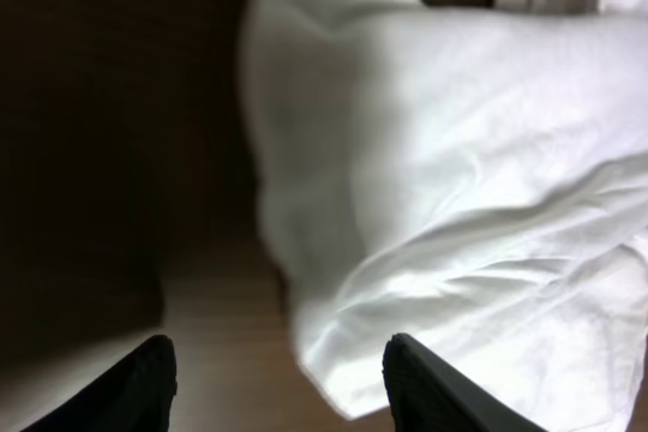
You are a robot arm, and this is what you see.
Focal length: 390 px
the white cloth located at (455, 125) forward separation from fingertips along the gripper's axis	6 centimeters
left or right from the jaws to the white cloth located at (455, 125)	Right
